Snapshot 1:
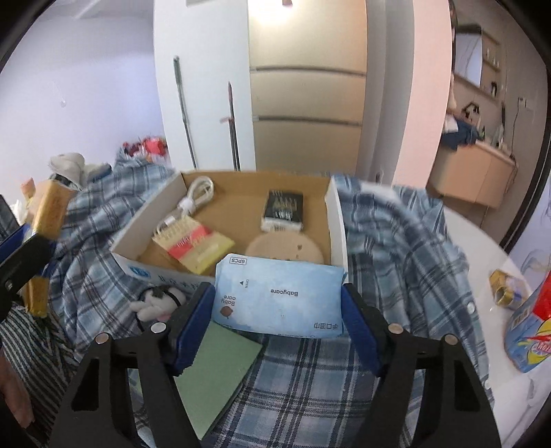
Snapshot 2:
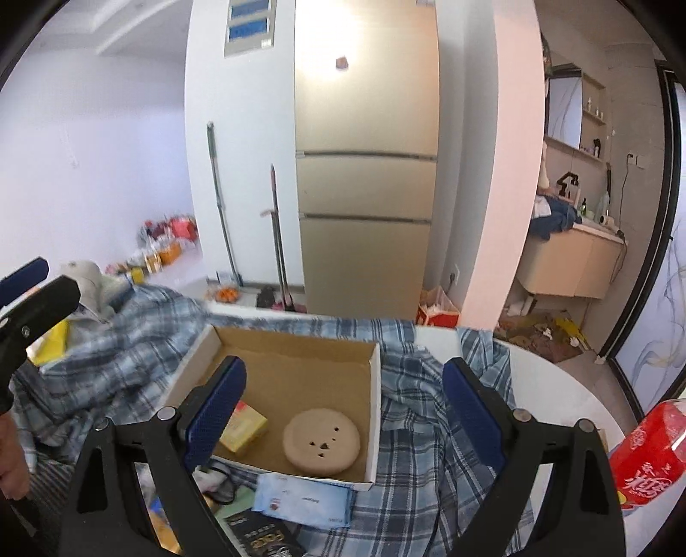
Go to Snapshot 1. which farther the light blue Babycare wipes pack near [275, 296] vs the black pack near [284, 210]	the black pack
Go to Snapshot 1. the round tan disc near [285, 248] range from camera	218 millimeters
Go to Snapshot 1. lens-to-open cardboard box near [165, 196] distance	277 millimeters
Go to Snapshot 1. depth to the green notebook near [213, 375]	130 millimeters
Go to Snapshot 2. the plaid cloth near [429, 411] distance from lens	268 millimeters
